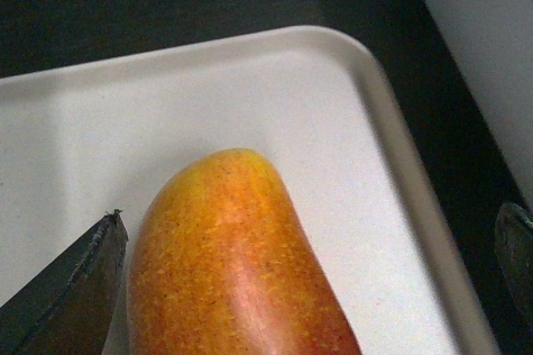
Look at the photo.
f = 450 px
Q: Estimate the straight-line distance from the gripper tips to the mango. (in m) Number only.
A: 0.028
